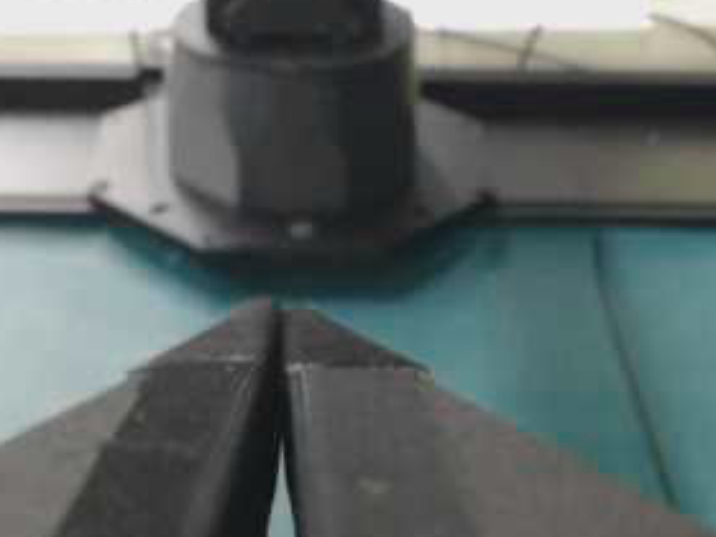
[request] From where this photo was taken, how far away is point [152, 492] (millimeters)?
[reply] about 102 millimeters
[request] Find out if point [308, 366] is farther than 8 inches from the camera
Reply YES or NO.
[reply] NO
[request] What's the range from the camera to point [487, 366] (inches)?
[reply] about 26.3 inches
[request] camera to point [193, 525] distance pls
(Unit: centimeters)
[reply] about 10.0 centimeters
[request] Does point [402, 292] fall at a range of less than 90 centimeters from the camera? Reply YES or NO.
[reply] YES
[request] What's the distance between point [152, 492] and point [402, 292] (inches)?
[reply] about 24.2 inches
